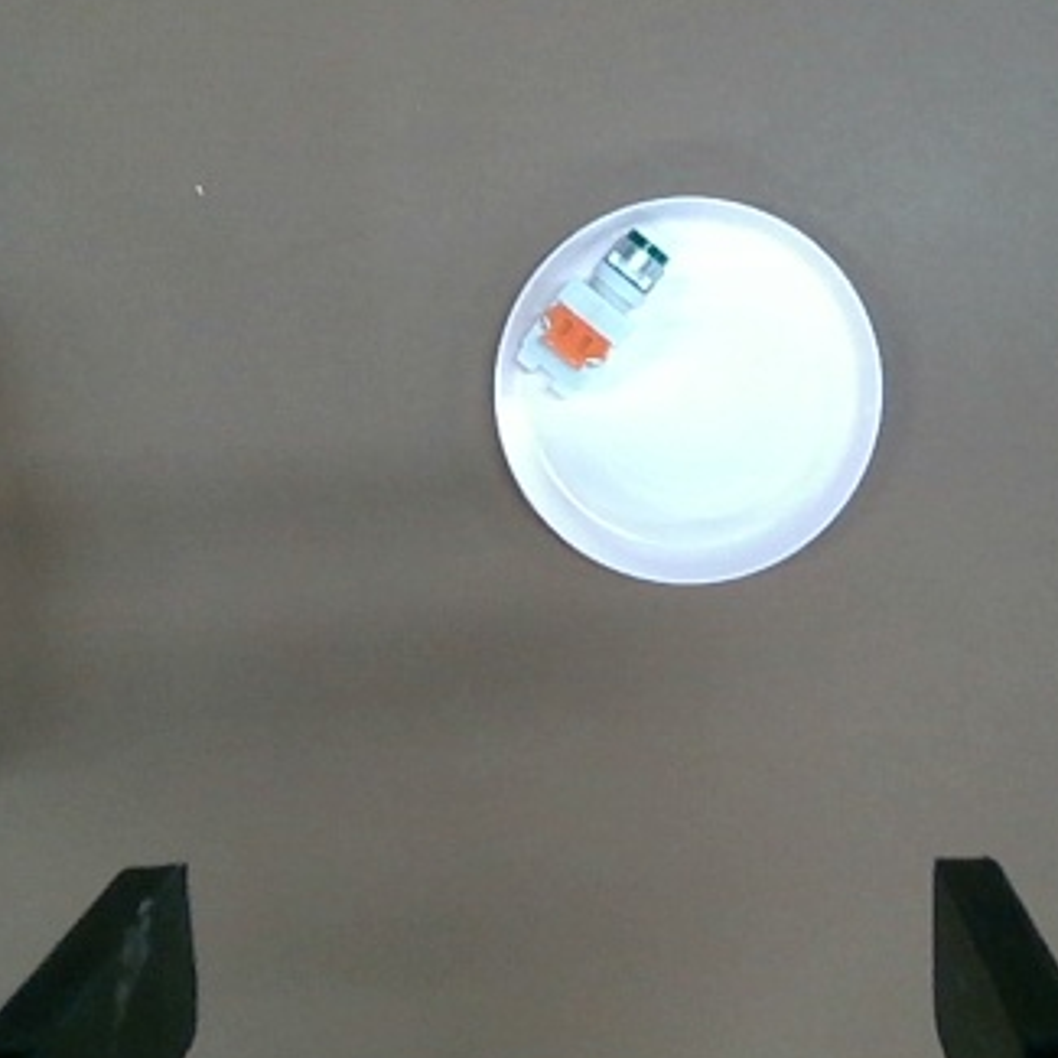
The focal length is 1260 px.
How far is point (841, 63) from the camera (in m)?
0.602
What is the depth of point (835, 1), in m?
0.600
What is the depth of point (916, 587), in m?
0.624
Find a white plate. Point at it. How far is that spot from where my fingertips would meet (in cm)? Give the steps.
Where the fingertips would meet: at (562, 887), depth ≈ 16.4 cm
White plate: at (721, 441), depth ≈ 61.6 cm
Forward = object depth - fingertip depth = 61.6 - 16.4 = 45.2 cm
Right of the fingertips ≈ 4.8 cm
Down from the fingertips ≈ -5.4 cm
Straight-line distance = √(forward² + right² + down²) = √(45.2² + 4.8² + (-5.4)²) = 45.8 cm
